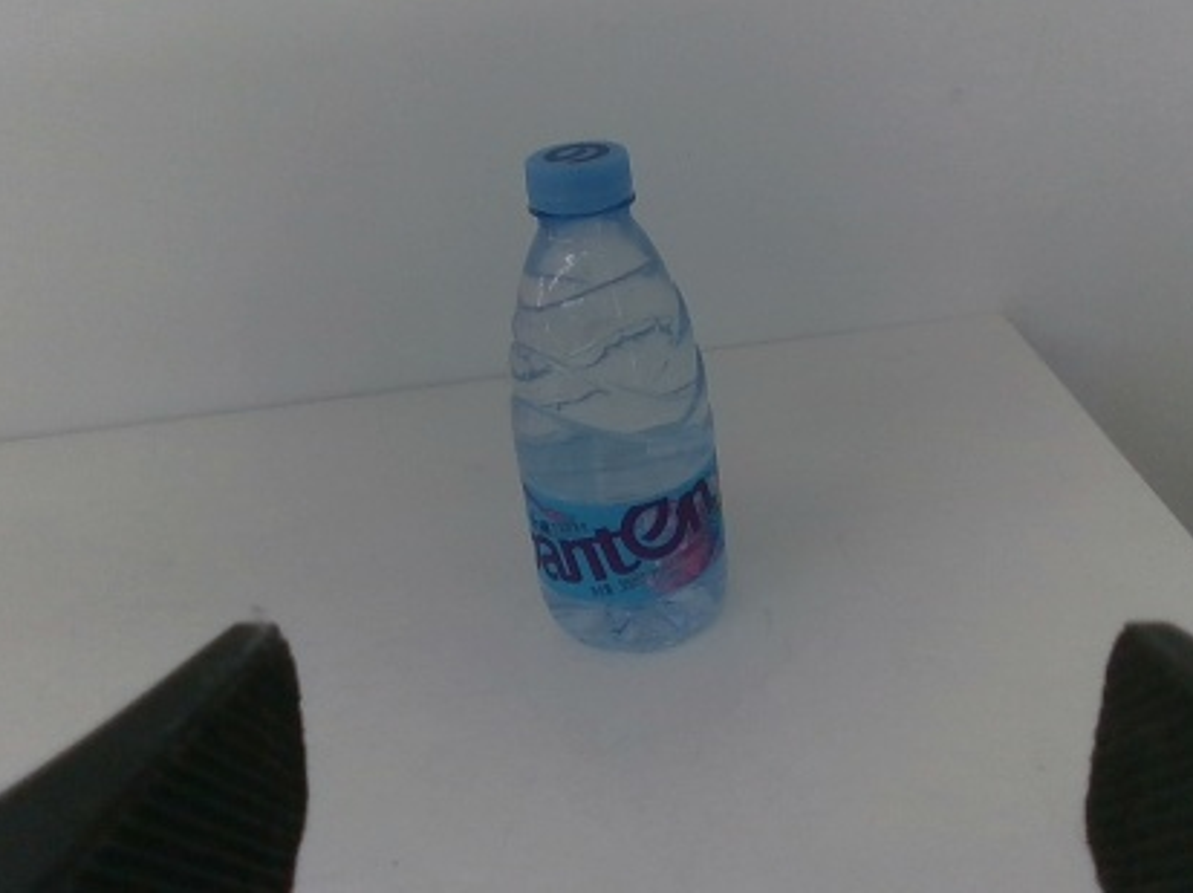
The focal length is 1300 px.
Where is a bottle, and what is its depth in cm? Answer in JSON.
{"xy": [613, 414], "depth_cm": 39.7}
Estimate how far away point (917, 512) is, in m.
0.50
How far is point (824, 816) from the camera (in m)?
0.36
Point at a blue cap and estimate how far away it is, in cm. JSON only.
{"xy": [582, 186], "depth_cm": 37.6}
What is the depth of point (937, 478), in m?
0.52
